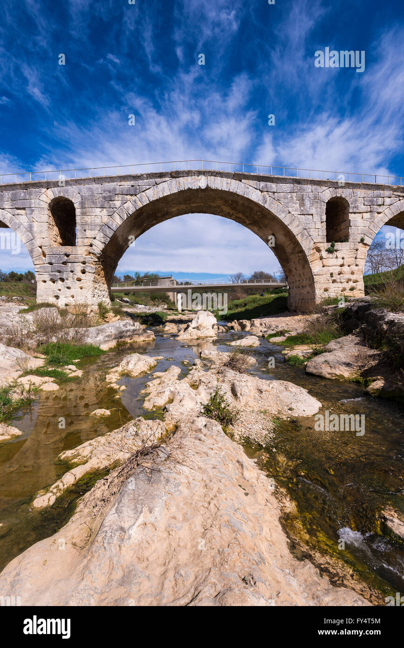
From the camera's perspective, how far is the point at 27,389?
4699 millimetres

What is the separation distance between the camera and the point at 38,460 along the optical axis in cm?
293

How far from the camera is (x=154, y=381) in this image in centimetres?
543

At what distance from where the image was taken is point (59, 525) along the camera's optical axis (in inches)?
79.4

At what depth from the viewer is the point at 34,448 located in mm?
3170

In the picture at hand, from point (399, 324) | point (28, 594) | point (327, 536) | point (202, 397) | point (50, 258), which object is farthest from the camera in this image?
point (50, 258)

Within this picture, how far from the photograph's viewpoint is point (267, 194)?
41.0 ft

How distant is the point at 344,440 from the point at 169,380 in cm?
320

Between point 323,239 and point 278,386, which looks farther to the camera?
point 323,239

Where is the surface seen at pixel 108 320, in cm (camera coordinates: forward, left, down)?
(1216, 465, -20)

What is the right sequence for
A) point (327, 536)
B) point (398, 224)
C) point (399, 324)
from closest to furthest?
1. point (327, 536)
2. point (399, 324)
3. point (398, 224)

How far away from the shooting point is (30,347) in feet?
22.8

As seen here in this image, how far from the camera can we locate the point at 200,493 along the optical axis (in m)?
1.96

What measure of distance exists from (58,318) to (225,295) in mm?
34129

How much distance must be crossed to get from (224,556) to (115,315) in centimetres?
1221

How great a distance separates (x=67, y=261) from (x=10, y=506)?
11624mm

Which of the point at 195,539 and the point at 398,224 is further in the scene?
the point at 398,224

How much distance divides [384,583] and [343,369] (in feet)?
15.1

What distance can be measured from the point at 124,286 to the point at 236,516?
4154cm

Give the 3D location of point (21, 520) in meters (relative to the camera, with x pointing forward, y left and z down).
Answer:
(2.07, 1.54, 1.67)

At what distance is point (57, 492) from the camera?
7.79 ft

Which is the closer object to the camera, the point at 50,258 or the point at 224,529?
the point at 224,529

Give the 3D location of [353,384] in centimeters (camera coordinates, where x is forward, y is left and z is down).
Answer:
(525, -327, 130)
